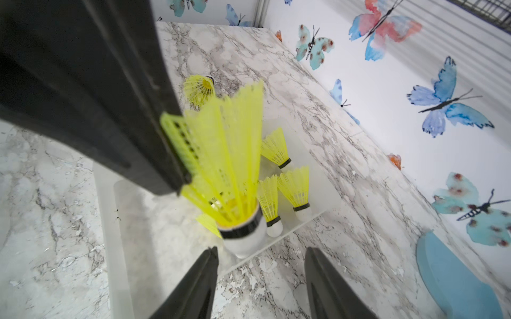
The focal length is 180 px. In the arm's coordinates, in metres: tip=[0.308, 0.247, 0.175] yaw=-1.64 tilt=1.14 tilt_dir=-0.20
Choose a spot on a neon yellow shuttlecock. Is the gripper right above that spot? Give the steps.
Neon yellow shuttlecock: at (197, 85)
Where the gripper would land: (218, 285)
Error right in the image ≈ -0.090 m
Error up in the image ≈ 0.302 m
Image right, in the arm's axes = (cos(yaw), sin(yaw)) = (cos(-1.64), sin(-1.64)) = (-0.069, -0.998)
Image up, in the arm's axes = (-sin(yaw), cos(yaw)) = (0.998, -0.069)
Move = error right · image right + error up · image up = -0.090 · (-0.069, -0.998) + 0.302 · (0.998, -0.069) = (0.308, 0.069) m
Target = tip + move = (0.308, 0.247) + (0.308, 0.069) = (0.616, 0.316) m
Distance to move = √(0.308² + 0.069²) = 0.316 m
Lined up (within 0.02 m)? 0.316 ≥ 0.02, so no
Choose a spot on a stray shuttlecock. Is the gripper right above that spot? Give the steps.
Stray shuttlecock: at (274, 147)
Where the gripper would land: (218, 285)
Error right in the image ≈ 0.061 m
Error up in the image ≈ 0.181 m
Image right, in the arm's axes = (cos(yaw), sin(yaw)) = (cos(-1.64), sin(-1.64)) = (-0.069, -0.998)
Image up, in the arm's axes = (-sin(yaw), cos(yaw)) = (0.998, -0.069)
Move = error right · image right + error up · image up = 0.061 · (-0.069, -0.998) + 0.181 · (0.998, -0.069) = (0.176, -0.073) m
Target = tip + move = (0.308, 0.247) + (0.176, -0.073) = (0.484, 0.174) m
Distance to move = √(0.176² + (-0.073)²) = 0.191 m
Lined up (within 0.02 m)? 0.191 ≥ 0.02, so no
